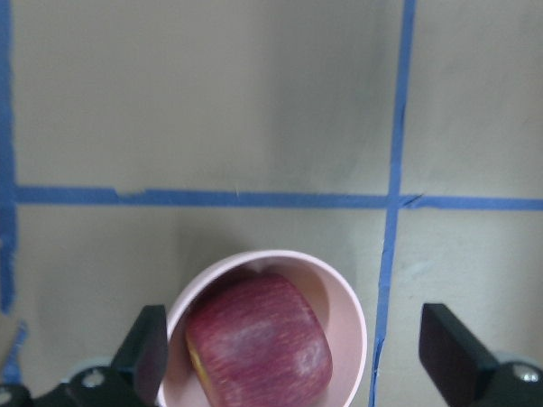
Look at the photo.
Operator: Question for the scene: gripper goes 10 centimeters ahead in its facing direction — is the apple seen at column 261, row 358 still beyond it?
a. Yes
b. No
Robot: b
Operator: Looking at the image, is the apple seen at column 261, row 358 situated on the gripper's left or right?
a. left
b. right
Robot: a
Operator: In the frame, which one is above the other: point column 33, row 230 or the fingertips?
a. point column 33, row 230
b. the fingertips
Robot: a
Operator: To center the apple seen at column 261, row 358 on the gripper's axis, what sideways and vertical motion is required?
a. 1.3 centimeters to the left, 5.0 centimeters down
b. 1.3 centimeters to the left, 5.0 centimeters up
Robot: a
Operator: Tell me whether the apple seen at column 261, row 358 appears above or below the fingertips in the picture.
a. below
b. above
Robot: a
